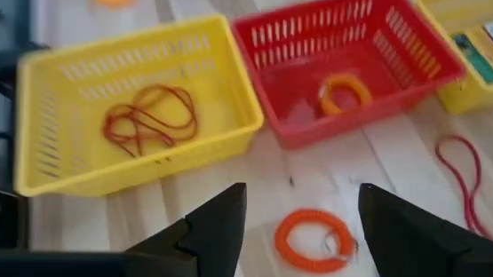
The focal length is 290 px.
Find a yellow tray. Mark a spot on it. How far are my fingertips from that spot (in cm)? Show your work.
Where the fingertips would meet: at (303, 193), depth ≈ 10.9 cm
Yellow tray: at (76, 80), depth ≈ 23.4 cm
Forward = object depth - fingertip depth = 23.4 - 10.9 = 12.5 cm
Right of the fingertips ≈ -17.3 cm
Down from the fingertips ≈ -7.1 cm
Straight-line distance = √(forward² + right² + down²) = √(12.5² + (-17.3)² + (-7.1)²) = 22.5 cm
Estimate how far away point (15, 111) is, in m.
0.257
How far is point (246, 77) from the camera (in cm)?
20.4
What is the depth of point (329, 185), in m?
0.232
